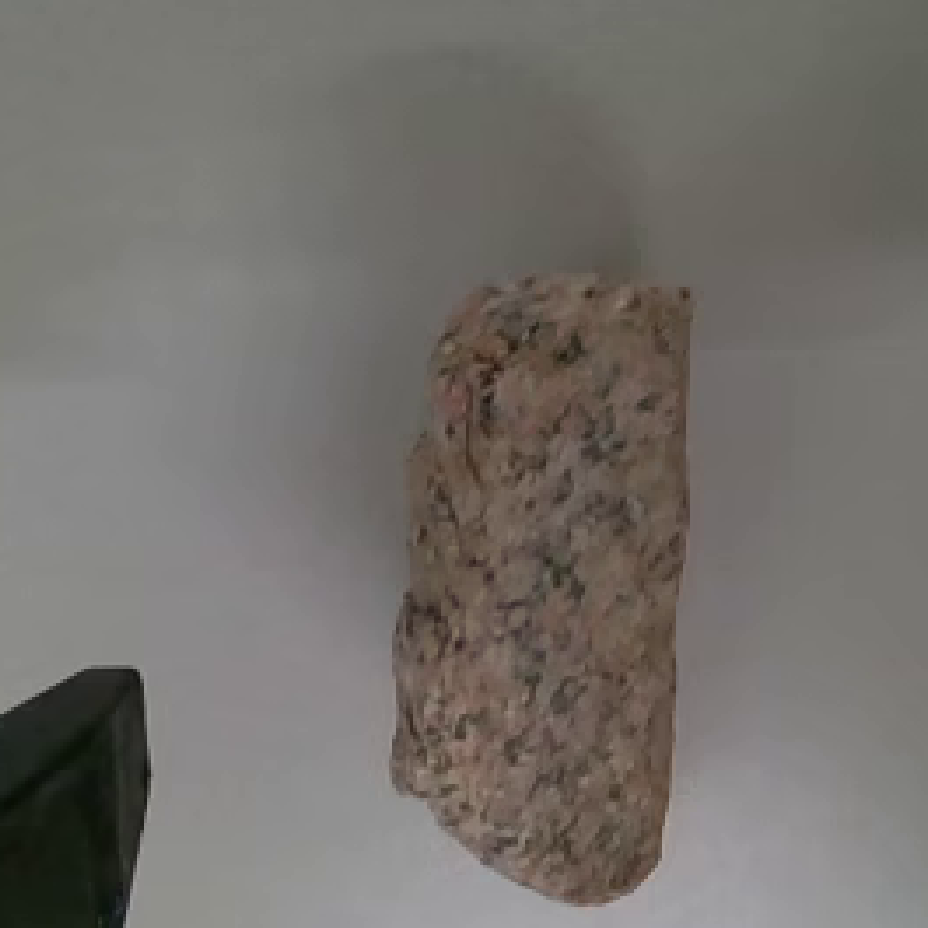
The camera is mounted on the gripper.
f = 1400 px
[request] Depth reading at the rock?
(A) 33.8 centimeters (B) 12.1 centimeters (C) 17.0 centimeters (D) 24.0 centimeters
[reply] B
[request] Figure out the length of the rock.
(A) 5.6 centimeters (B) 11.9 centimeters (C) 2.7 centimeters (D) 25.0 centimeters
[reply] A
